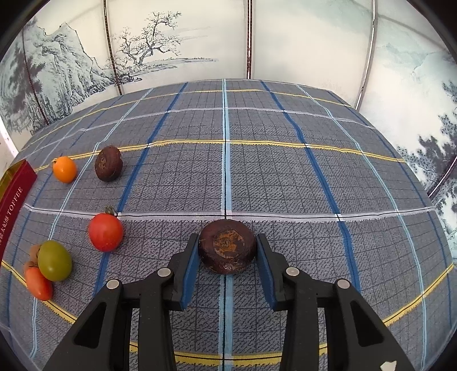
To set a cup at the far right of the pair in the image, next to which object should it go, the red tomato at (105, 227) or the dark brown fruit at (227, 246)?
the dark brown fruit
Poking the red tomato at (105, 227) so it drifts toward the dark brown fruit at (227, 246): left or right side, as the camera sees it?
left
